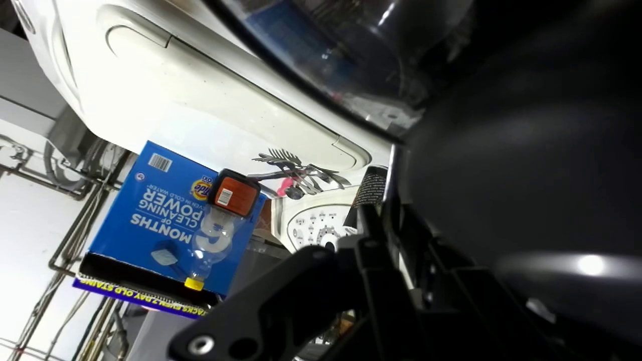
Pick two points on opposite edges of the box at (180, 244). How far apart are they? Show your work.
Real size ≈ 28.5 cm
Endpoints: (109, 212), (235, 270)
Size in pixels = √((235 - 109)² + (270 - 212)²) = 139 px
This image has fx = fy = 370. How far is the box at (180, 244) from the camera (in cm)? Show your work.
Distance from the camera = focal length · real size / size in pixels = 370 · 28.5 / 139 = 75.9 cm
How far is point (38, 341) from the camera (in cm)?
183.9
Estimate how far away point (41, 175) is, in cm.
199.6
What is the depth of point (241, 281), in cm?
121.6
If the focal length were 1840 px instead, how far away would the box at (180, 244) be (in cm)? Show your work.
Distance from the camera = focal length · real size / size in pixels = 1840 · 28.5 / 139 = 377.3 cm
